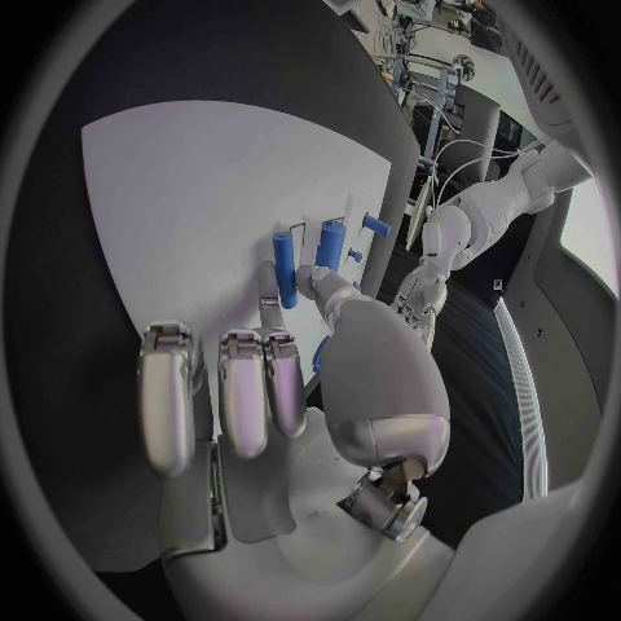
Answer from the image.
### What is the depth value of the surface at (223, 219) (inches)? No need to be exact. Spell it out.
Four inches

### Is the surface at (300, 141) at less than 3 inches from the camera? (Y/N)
N

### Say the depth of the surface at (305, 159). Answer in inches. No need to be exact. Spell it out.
Five inches

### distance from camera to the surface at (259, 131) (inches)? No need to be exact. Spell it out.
Three inches

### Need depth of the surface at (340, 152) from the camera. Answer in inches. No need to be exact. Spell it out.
Six inches

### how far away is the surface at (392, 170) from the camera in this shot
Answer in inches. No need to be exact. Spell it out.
Twelve inches

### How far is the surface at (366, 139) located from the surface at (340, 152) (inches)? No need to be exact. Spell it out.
Three inches

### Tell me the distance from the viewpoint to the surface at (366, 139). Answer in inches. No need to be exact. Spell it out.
Seven inches

